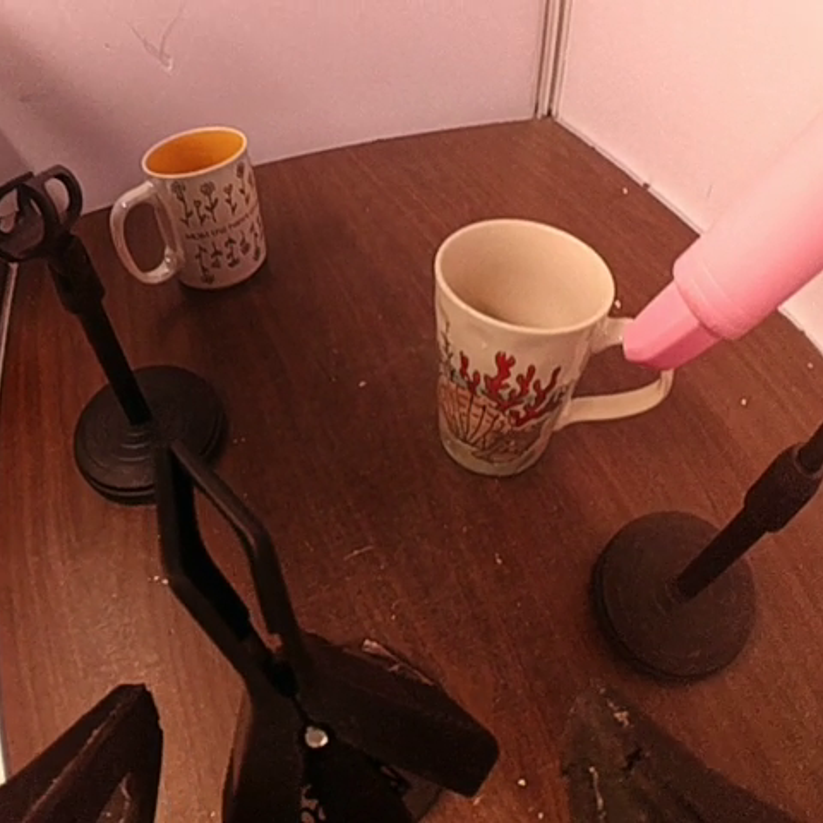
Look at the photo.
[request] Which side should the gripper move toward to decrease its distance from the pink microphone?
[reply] right
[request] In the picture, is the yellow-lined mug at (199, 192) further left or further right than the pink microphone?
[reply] left
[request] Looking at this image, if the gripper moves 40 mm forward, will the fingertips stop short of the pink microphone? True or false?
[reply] True.
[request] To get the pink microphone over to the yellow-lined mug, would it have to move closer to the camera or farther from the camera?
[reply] farther
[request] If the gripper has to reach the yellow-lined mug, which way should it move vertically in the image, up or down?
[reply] up
